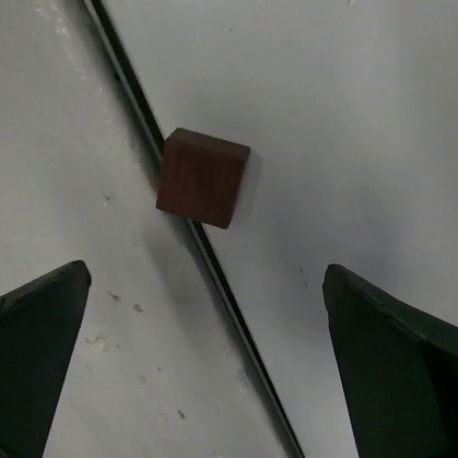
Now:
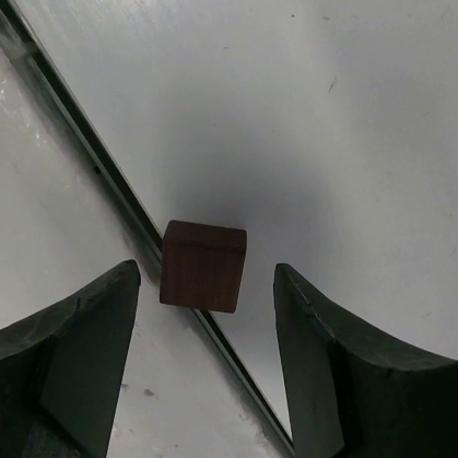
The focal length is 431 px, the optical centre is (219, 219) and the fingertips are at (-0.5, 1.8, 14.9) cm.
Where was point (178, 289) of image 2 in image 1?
[175, 194]
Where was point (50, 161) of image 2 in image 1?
[70, 49]
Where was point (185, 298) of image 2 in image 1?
[180, 206]
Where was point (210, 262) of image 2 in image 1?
[207, 169]
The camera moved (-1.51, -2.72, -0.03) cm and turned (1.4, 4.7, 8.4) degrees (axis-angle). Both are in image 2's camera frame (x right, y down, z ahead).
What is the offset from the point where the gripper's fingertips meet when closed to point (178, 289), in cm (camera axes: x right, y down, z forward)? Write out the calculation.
Same point in image 1: (175, 194)
Lens distortion: small
Corrected for the turn = (175, 194) rotated by (-1.4, -4.7, -8.4) degrees = (137, 214)
Disparity in y = 214 - 289 = -75 px
Pixels from centre = 214 - 219 = -5 px
Depth = (focal length × move down - pixels from centre × move ahead) / disparity = (431 × (-2.72) - (-5) × (-0.03)) / (-75) = (-1172.32 - 0.15) / (-75) = -1172.47 / (-75) = 15.6 cm
Right of the camera = (x - centre x) × depth / focal length = (178 - 219) × 15.6 / 431 = -1.5 cm
Down from the camera = (y - centre y) × depth / focal length = (289 - 219) × 15.6 / 431 = 2.5 cm
Offset = (right, down, depth) - fingertips = (-1.5, 2.5, 15.6) - (-0.5, 1.8, 14.9) = (-1.0, 0.7, 0.7) cm
Between the fingers? yes
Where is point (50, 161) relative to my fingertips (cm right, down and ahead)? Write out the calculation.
Same point in image 1: (70, 49)
Lens distortion: small
Corrected for the turn = (70, 49) rotated by (-1.4, -4.7, -8.4) degrees = (7, 82)
Disparity in y = 82 - 161 = -79 px
Pixels from centre = 82 - 219 = -137 px
Depth = (focal length × move down - pixels from centre × move ahead) / disparity = (431 × (-2.72) - (-137) × (-0.03)) / (-79) = (-1172.32 - 4.11) / (-79) = -1176.43 / (-79) = 14.9 cm
Right of the camera = (x - centre x) × depth / focal length = (50 - 219) × 14.9 / 431 = -5.8 cm
Down from the camera = (y - centre y) × depth / focal length = (161 - 219) × 14.9 / 431 = -2.0 cm
Offset = (right, down, depth) - fingertips = (-5.8, -2.0, 14.9) - (-0.5, 1.8, 14.9) = (-5.3, -3.8, 0.0) cm
Between the fingers? no
